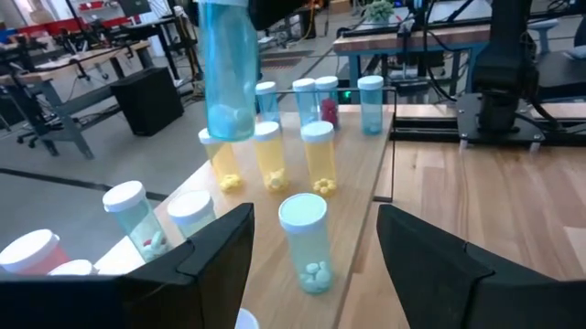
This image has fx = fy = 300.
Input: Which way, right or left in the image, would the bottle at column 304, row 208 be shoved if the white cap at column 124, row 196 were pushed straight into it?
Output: Right.
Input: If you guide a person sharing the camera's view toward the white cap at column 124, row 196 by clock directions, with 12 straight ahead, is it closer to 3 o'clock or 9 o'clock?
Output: 9 o'clock.
